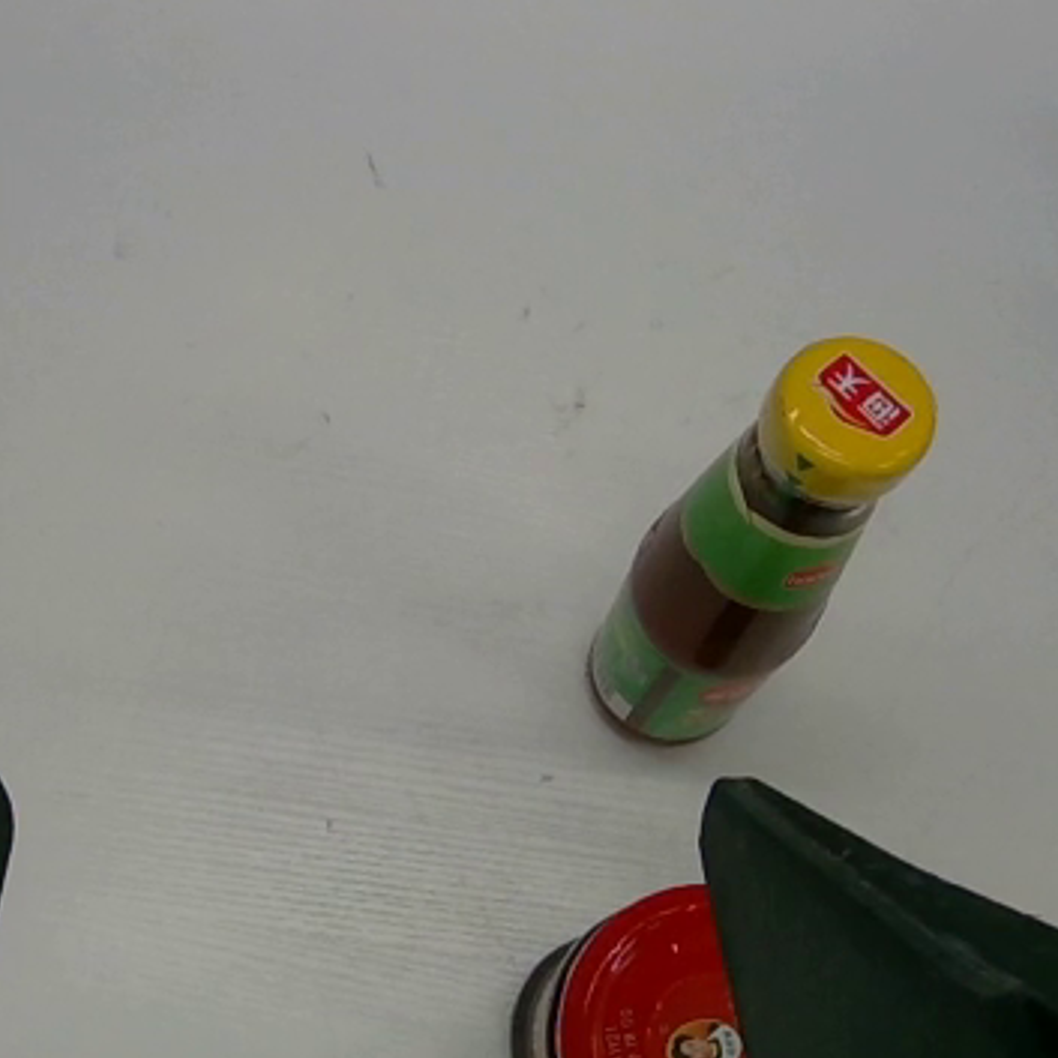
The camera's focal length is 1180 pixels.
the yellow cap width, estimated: 0.031 meters
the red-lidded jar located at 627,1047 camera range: 0.241 meters
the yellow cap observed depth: 0.222 meters
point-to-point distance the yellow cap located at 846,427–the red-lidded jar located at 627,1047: 0.131 meters
